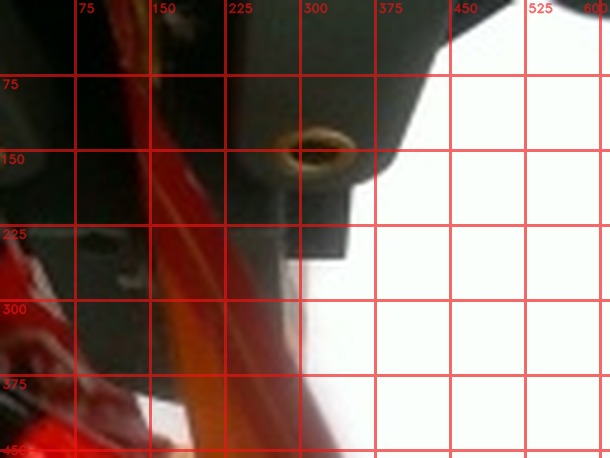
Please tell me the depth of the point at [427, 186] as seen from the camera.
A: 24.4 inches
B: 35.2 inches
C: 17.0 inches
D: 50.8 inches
C
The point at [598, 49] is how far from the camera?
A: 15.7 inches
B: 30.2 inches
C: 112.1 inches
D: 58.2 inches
A
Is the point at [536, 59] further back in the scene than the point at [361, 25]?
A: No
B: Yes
B
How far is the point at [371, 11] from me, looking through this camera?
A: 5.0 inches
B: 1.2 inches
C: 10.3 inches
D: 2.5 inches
D
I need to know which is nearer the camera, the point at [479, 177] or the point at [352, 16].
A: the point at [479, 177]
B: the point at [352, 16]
B
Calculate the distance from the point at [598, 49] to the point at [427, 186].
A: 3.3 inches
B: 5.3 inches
A
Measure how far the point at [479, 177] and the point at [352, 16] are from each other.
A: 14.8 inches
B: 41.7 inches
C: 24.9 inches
A
